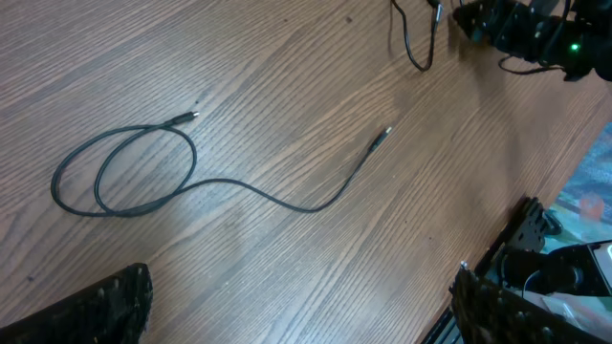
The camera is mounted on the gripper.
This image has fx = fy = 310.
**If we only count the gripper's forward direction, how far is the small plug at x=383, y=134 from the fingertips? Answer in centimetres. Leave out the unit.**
38.8

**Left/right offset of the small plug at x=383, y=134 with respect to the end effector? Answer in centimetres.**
11.8 to the right

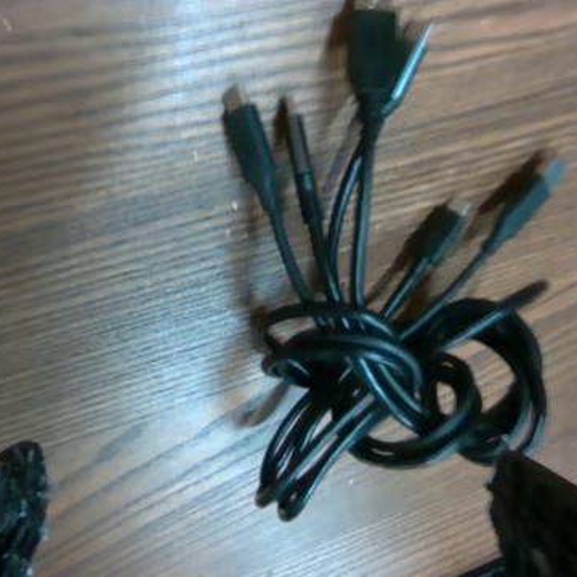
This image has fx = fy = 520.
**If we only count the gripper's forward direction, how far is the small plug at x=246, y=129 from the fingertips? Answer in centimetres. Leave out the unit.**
10.4

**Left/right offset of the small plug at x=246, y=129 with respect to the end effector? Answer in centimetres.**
1.0 to the left

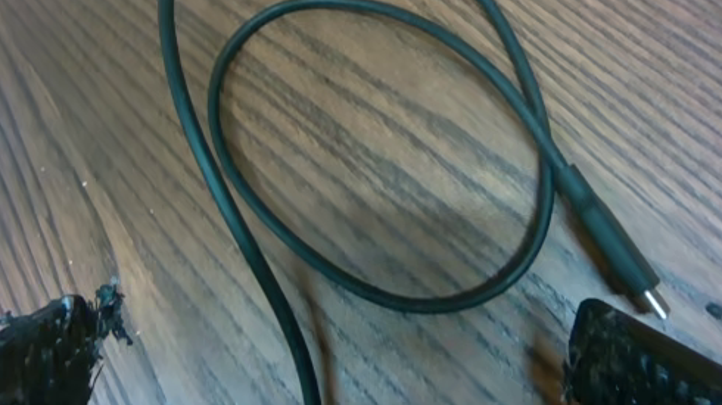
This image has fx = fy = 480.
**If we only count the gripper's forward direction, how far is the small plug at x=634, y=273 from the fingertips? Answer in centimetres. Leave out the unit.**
2.3

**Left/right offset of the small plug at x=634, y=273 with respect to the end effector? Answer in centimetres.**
7.3 to the right

